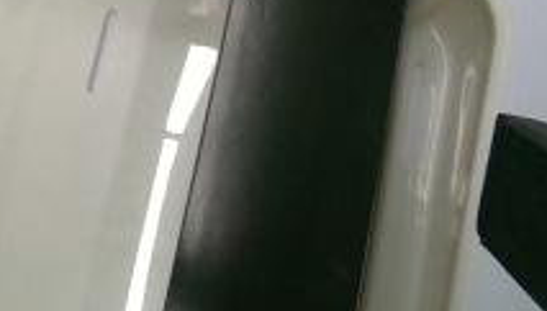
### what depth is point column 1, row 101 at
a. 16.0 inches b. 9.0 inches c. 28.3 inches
b. 9.0 inches

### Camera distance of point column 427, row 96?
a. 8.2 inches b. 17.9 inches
a. 8.2 inches

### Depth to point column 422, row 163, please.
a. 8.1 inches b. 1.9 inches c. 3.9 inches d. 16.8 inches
a. 8.1 inches

